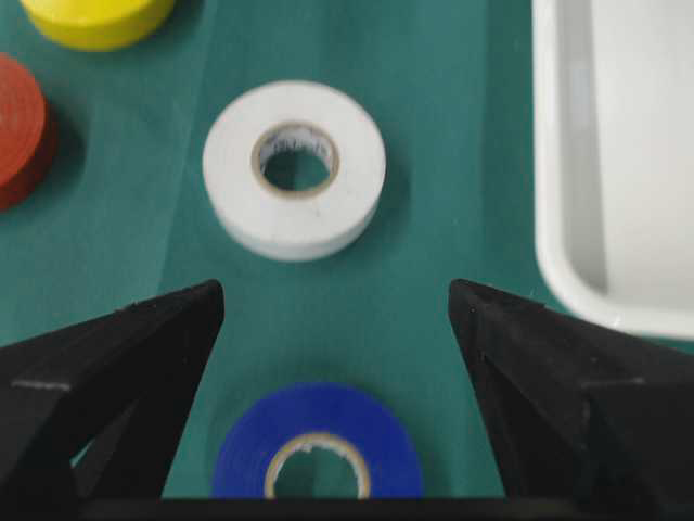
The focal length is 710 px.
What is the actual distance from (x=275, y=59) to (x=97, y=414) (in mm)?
262

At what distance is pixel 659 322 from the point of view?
9.76 inches

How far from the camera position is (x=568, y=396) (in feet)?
0.294

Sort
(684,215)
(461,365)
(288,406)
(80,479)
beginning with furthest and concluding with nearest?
(684,215) → (461,365) → (288,406) → (80,479)

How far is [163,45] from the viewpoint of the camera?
0.331 metres

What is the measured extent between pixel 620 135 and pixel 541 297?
9.0 centimetres

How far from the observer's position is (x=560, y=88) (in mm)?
280

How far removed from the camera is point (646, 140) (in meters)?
0.322

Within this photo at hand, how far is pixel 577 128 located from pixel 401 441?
167mm

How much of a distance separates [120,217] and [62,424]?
225 millimetres

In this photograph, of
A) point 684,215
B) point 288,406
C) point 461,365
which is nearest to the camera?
point 288,406

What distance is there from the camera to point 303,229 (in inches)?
11.12

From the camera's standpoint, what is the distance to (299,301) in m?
0.291

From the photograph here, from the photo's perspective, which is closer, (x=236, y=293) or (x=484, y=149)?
(x=236, y=293)

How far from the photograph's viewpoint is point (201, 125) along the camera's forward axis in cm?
31.7

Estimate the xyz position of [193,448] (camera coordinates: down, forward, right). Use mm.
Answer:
(68, 270, -57)

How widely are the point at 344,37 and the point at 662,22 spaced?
157 millimetres

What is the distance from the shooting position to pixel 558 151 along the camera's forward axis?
271 millimetres

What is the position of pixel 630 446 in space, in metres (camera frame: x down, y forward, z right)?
(0.019, 0.077, 0.031)

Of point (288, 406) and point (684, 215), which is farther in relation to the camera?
point (684, 215)

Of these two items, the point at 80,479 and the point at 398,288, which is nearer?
the point at 80,479

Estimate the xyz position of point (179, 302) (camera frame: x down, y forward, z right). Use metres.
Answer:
(0.006, 0.131, -0.030)

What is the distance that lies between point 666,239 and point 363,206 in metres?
0.134
